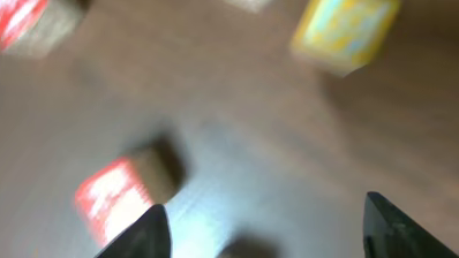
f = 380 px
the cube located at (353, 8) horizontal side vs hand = right
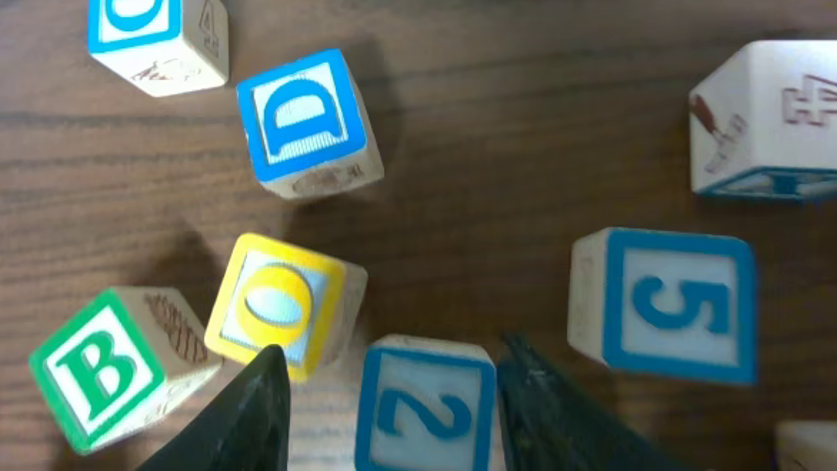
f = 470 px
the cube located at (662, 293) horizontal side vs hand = right
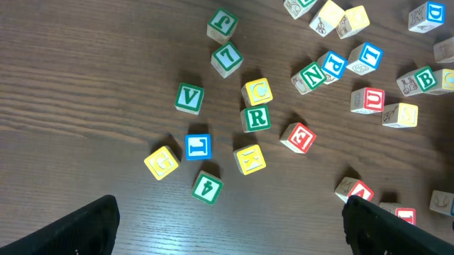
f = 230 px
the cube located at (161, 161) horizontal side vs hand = left
